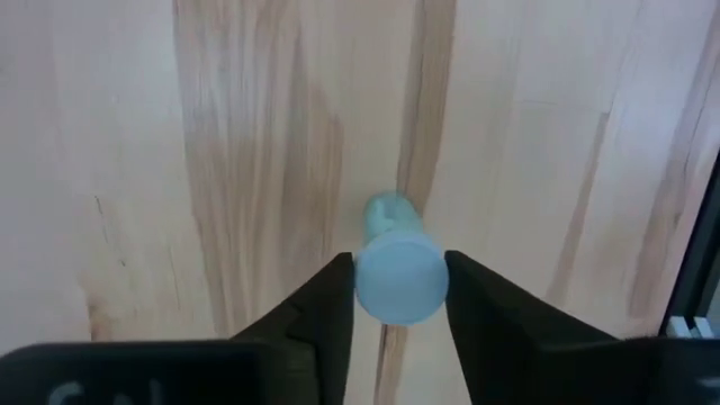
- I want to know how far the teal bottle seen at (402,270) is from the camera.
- 10.0 centimeters.
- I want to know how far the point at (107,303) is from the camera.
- 16.4 centimeters.
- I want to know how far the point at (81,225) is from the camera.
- 15.4 centimeters.
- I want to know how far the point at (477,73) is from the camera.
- 14.8 centimeters.
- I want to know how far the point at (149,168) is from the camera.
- 15.0 centimeters.
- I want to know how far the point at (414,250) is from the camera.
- 9.8 centimeters.
